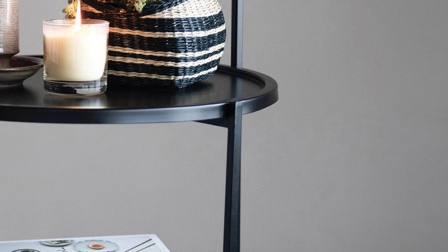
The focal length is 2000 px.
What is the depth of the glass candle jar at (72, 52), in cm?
222.7
